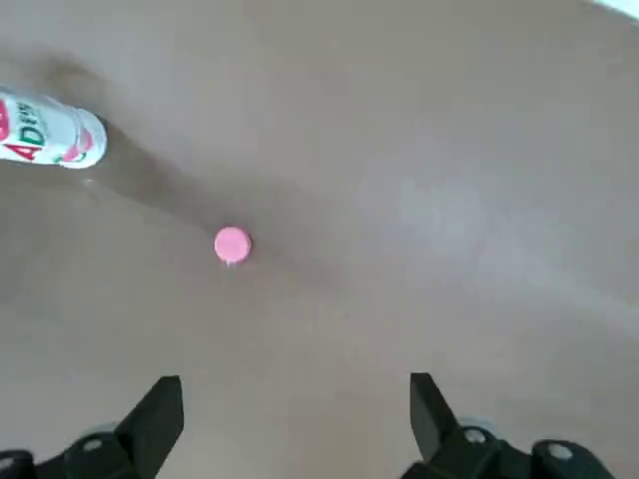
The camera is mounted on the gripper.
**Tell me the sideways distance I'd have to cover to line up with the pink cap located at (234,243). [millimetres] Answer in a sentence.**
The sideways correction needed to align the end effector with the pink cap located at (234,243) is 89mm left.

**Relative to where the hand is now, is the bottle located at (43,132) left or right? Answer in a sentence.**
To line up with the bottle located at (43,132), the gripper must shift left.

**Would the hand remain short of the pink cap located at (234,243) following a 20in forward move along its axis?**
no

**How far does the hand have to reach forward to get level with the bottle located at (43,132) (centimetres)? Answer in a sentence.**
For the fingertips to be even with the bottle located at (43,132), the arm must advance 20.7cm.

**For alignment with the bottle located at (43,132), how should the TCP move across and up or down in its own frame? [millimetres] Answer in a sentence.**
The in-plane displacement from the gripper axis to the bottle located at (43,132) amounts to 244mm left and 130mm up.

